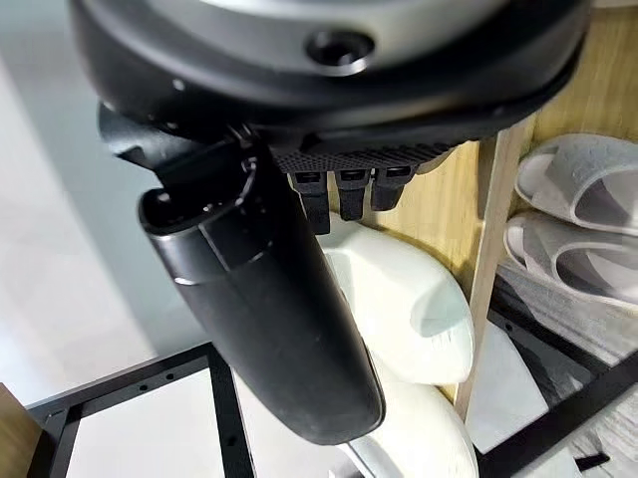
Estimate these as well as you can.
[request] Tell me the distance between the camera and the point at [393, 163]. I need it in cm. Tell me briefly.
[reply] About 7.9 cm from the camera.
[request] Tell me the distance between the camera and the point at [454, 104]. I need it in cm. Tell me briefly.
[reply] About 4.7 cm from the camera.
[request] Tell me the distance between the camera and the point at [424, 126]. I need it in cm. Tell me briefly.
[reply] About 5.1 cm from the camera.
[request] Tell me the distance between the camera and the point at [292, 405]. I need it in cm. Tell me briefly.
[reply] About 7.8 cm from the camera.
